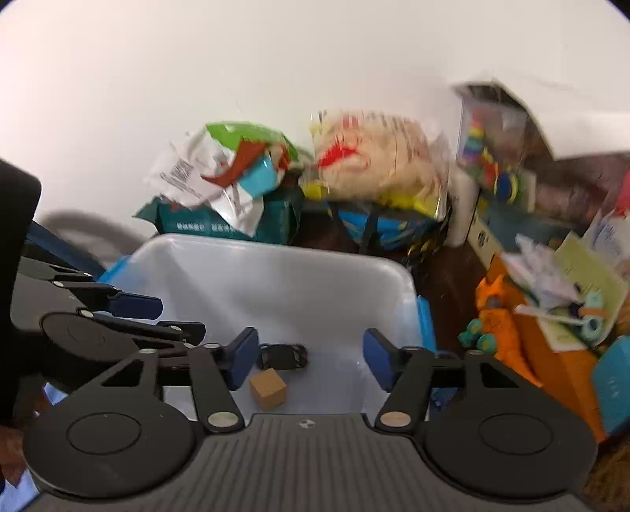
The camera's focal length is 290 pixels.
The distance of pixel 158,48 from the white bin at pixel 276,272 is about 63.6 cm.
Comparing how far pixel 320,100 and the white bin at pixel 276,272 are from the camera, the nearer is the white bin at pixel 276,272.
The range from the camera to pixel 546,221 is 36.9 cm.
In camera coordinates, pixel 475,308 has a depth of 43.5 cm.
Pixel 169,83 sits 53.5 cm from the camera.
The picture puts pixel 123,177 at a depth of 67.8 cm.
